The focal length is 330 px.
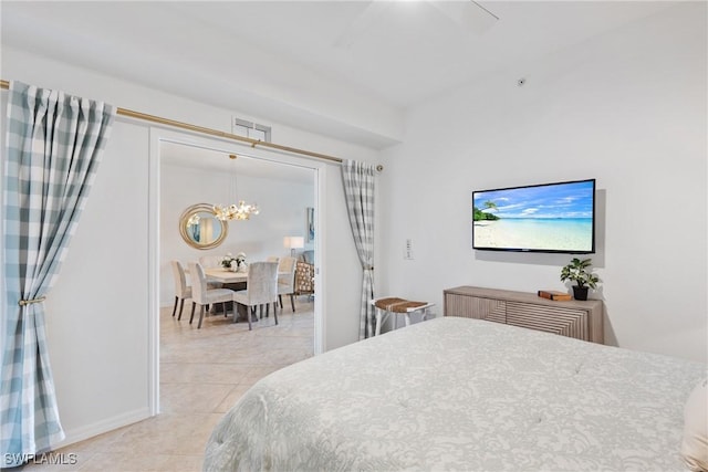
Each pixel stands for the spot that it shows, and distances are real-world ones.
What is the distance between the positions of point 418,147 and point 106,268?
294 centimetres

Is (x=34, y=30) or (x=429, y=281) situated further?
(x=429, y=281)

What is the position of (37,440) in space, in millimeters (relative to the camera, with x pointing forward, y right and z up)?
(1815, -1766, -1140)

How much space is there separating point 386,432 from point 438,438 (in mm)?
136

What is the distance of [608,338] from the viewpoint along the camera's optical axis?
2.31 m

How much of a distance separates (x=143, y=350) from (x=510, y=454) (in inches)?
95.2

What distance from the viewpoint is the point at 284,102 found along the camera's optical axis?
2.61m

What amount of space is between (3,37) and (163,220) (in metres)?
4.38

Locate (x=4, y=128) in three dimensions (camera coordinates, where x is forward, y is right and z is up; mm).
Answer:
(1825, -1955, 601)

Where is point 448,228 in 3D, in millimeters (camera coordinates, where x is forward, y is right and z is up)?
(3236, 940, 77)

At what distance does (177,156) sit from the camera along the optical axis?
17.4 ft

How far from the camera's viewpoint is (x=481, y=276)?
2.96 meters

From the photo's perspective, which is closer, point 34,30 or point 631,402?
point 631,402

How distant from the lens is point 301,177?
6.94m

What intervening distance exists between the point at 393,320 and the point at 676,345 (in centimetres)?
237

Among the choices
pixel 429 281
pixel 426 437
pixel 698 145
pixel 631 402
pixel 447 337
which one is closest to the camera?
pixel 426 437

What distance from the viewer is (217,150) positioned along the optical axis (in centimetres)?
274

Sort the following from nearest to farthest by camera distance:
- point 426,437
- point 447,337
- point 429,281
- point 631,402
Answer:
1. point 426,437
2. point 631,402
3. point 447,337
4. point 429,281

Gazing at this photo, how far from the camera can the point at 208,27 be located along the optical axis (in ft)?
7.25

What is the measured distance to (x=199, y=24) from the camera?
2.17 meters

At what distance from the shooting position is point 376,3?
1.50 m

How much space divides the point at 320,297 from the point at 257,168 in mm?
3603

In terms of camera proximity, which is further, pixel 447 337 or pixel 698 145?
pixel 698 145
